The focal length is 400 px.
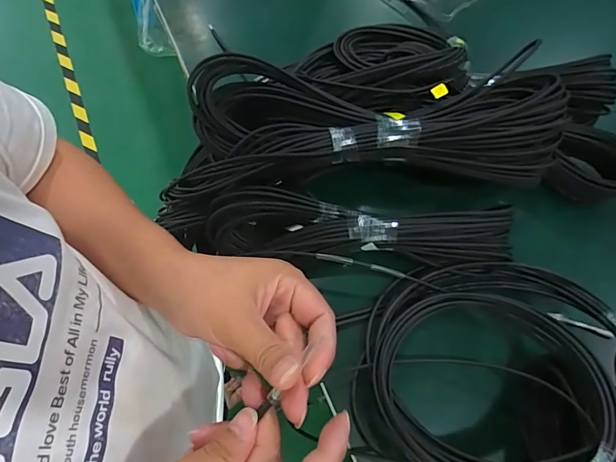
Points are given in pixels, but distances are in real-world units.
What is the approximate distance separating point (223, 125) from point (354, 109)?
205 mm

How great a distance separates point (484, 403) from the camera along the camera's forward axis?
1.940ft

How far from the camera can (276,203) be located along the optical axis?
57.7 centimetres

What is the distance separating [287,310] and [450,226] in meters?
0.38

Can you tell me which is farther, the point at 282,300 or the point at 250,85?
the point at 250,85

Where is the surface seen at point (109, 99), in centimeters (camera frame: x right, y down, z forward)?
(-95.6, -63.4, 187.4)

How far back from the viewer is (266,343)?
23.8cm

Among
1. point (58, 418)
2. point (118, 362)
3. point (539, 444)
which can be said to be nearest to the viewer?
point (58, 418)

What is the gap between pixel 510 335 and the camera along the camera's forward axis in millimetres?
604

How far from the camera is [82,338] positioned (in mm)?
234

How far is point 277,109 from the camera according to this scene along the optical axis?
2.028 feet

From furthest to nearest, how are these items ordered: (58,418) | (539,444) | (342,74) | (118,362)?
(342,74)
(539,444)
(118,362)
(58,418)

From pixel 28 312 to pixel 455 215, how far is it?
52.8 cm

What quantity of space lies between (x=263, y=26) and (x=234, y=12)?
8.3 cm

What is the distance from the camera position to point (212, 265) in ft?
0.89

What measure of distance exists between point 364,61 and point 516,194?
1.099 ft

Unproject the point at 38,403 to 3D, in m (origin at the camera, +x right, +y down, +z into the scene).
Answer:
(-0.143, 0.091, 0.204)

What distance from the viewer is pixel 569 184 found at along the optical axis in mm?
705

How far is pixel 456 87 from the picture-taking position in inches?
26.42

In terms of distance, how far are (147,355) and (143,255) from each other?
0.07 metres

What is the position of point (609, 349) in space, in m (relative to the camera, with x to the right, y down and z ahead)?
(0.448, 0.176, 0.637)

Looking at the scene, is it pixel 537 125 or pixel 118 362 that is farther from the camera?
pixel 537 125

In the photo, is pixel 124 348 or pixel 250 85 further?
pixel 250 85
